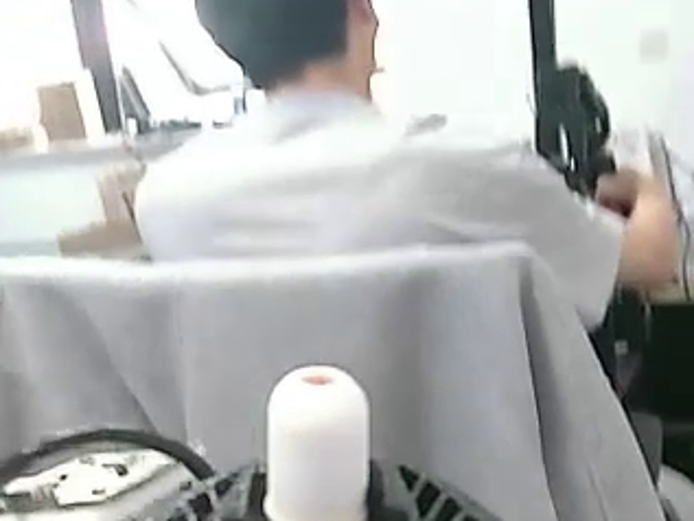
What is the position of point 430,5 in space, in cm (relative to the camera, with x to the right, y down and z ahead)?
(15.6, -47.4, 187.4)

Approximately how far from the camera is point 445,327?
586 mm

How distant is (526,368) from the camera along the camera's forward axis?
23.02 inches

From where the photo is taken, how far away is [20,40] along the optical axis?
8.336 ft

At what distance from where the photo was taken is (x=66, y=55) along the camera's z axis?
248.1 centimetres

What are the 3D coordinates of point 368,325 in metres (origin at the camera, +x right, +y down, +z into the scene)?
(0.013, 0.039, 0.598)

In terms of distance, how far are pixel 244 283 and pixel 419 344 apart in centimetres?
12.5

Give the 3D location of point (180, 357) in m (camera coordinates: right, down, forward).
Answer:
(-0.112, 0.066, 0.669)

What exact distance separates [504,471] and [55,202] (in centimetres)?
212.2

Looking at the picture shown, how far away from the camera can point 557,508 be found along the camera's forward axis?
0.597m

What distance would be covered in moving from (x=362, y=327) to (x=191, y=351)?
12.9 cm

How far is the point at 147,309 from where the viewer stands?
26.93 inches

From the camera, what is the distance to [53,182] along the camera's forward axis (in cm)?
250.8

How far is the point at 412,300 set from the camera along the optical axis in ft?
1.933

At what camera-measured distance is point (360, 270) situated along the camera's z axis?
610 millimetres
